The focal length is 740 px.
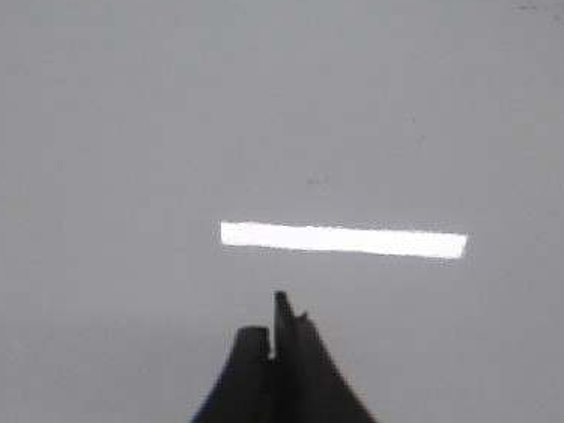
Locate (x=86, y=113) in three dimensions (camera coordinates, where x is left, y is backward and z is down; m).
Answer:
(0.091, -0.342, -0.045)

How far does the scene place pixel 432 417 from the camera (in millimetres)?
329

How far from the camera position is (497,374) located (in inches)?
13.03

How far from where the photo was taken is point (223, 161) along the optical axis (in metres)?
0.339

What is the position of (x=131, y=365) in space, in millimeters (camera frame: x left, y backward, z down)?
(67, -330, 68)

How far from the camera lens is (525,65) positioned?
34.7cm

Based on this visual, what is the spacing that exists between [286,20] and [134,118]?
0.085m

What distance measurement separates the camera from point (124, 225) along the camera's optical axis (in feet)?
1.104

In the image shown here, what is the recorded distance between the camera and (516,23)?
349mm

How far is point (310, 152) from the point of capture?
0.340 meters

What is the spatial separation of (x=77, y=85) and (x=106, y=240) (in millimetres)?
74

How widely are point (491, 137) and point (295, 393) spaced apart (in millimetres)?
274

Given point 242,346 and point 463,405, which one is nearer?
point 242,346

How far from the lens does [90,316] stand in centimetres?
33.2

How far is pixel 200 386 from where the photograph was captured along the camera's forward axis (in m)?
0.330

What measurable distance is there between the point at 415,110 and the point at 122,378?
17.9 centimetres

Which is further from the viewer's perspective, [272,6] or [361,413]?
[272,6]

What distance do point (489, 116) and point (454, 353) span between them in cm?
10.8

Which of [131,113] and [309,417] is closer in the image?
[309,417]

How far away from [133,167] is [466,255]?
0.157 meters

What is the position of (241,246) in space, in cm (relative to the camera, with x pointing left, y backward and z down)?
(1.8, -33.6, 1.6)
